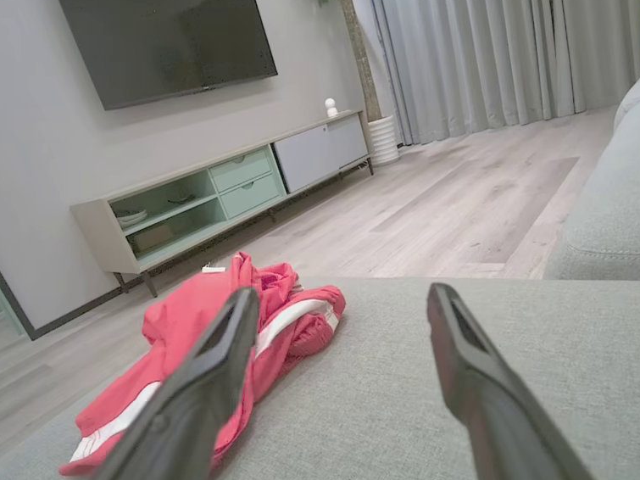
* **camera depth of the spot at pixel (539,34):** 3.08 m.
* **camera depth of the spot at pixel (41,291):** 1.94 m.
* **range to the spot at pixel (337,230):** 2.11 m.
